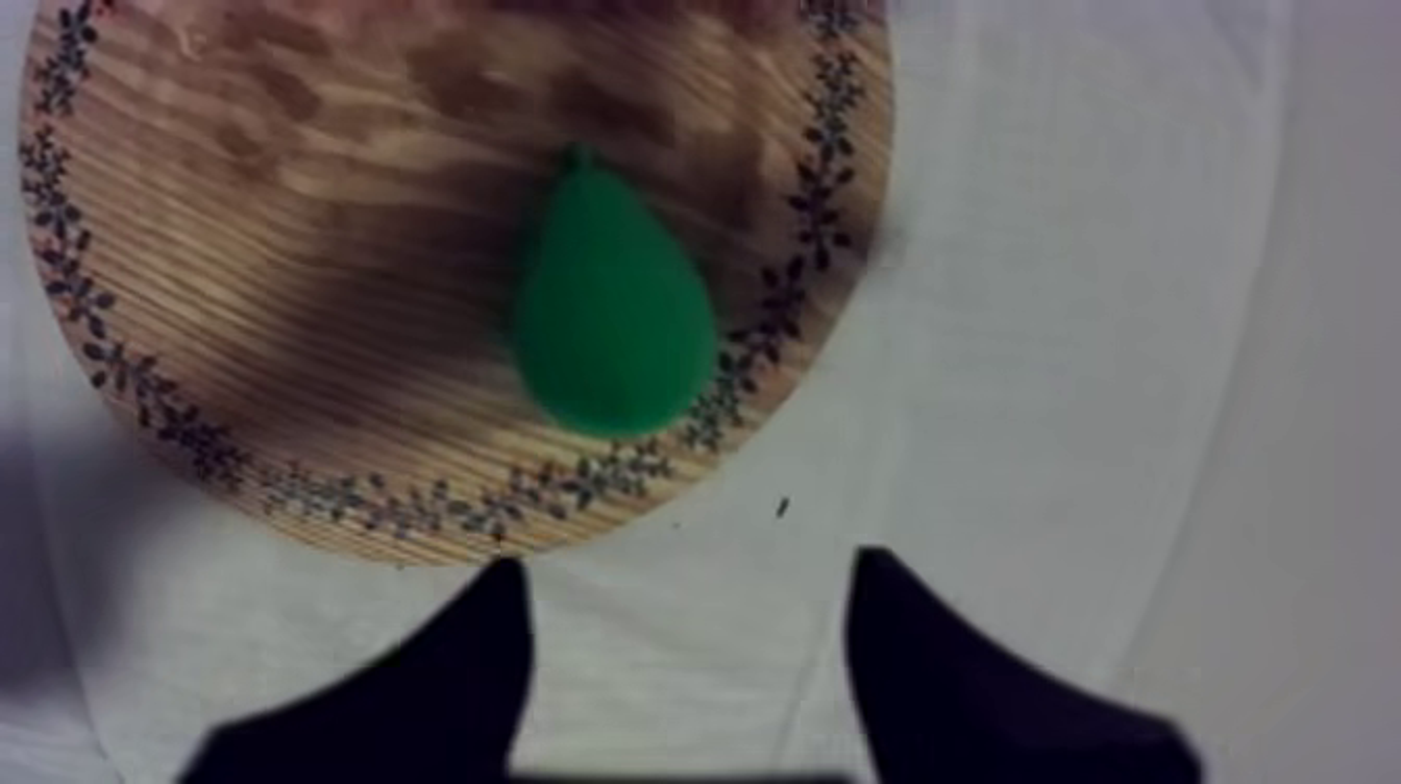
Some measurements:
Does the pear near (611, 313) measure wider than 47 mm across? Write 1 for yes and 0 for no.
1

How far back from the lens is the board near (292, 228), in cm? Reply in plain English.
Seen from the camera, the board near (292, 228) lies at a depth of 23.0 cm.

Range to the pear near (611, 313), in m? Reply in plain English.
Looking through the camera, the pear near (611, 313) is about 0.216 m away.

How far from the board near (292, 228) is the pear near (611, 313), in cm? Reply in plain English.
In the real scene, the pear near (611, 313) and the board near (292, 228) are separated by 11.4 cm, point to point.

